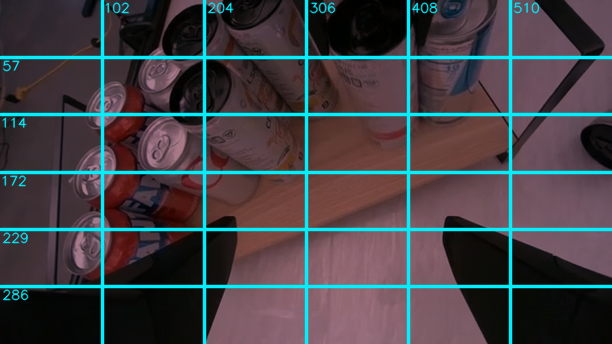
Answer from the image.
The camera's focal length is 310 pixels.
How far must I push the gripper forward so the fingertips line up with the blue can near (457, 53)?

5.3 in

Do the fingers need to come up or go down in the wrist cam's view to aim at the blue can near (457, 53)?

Up

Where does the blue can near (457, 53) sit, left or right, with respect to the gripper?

Right

